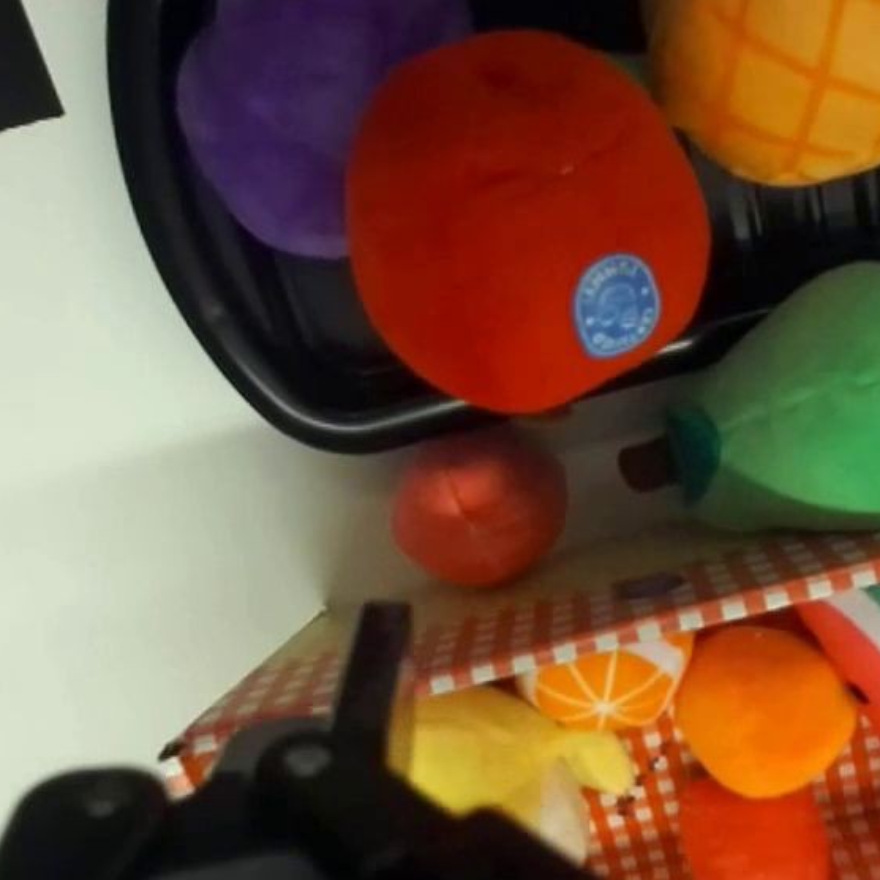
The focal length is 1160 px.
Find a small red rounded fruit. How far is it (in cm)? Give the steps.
Location: (479, 507)
Opposite edges: (390, 530), (568, 491)
Size in pixels = √((568 - 390)² + (530 - 491)²) = 182 px
Actual size ≈ 5.3 cm
Distance from the camera = focal length × actual size / size in pixels = 1160 × 5.3 / 182 = 33.8 cm
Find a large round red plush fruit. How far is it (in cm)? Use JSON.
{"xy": [506, 225], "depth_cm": 22.2}
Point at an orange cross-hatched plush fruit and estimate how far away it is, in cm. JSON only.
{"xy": [861, 41], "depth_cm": 23.9}
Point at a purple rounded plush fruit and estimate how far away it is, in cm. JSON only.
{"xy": [307, 98], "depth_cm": 26.4}
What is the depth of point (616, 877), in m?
0.413
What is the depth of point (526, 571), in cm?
35.3
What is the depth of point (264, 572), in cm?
38.9
